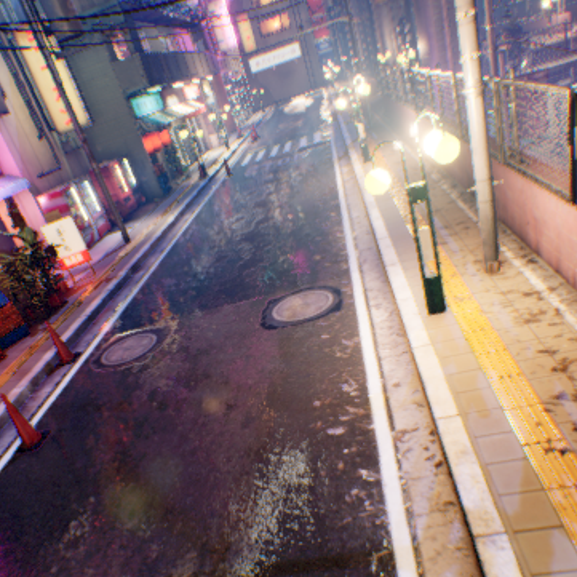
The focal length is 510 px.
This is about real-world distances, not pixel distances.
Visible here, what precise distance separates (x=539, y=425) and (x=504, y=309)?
2203mm

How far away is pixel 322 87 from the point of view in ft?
211

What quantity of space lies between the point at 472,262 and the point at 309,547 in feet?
16.9

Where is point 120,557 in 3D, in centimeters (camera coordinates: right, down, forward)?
(-160, 256, 452)

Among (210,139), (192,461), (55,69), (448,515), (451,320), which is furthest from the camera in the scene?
(210,139)

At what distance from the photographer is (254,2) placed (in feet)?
205

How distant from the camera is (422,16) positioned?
2015 cm

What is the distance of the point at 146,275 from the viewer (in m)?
13.1

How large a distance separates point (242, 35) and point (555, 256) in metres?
53.9

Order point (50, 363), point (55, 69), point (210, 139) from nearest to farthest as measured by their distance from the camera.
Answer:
point (50, 363) < point (55, 69) < point (210, 139)

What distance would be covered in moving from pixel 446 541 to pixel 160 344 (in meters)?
6.19

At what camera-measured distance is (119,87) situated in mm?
21508

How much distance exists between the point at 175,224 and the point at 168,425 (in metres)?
12.3

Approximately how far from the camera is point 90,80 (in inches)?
845

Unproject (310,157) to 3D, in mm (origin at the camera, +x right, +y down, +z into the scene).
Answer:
(865, -5302, 22113)

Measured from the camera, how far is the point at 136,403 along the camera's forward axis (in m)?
7.14

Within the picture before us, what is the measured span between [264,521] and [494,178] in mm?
6685

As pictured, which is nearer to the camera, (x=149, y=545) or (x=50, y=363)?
(x=149, y=545)

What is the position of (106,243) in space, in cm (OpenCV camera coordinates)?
(-624, -145, 1739)

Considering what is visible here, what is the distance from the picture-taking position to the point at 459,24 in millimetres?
6254

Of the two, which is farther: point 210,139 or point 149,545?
point 210,139

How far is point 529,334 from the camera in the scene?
5.72 m

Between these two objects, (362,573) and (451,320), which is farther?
(451,320)
